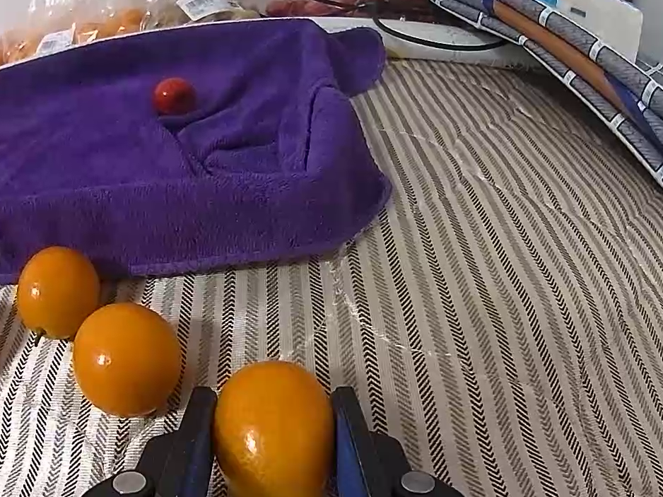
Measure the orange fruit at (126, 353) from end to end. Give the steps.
Physical size ~ 3.3 cm
Endpoints: (126, 302), (126, 416)
Apparent size = 416 - 302 = 114 px
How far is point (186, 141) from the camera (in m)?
0.214
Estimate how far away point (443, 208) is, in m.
0.180
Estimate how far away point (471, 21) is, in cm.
25.7
